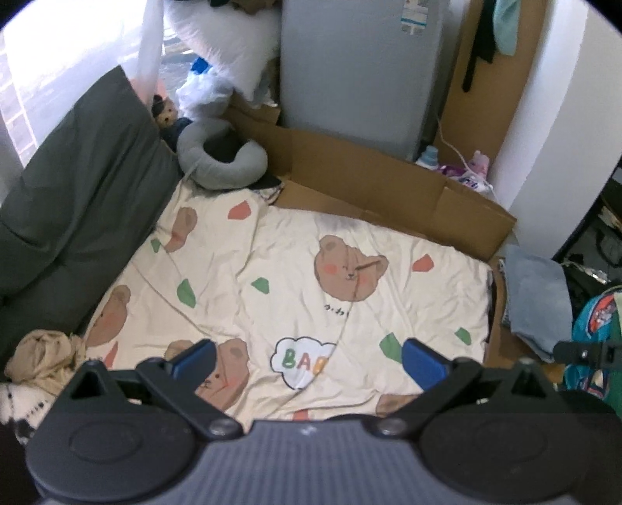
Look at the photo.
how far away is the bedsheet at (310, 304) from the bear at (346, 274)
I'd say 124 mm.
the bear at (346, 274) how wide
Roughly 165 mm.
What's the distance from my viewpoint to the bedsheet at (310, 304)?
635 mm from the camera.
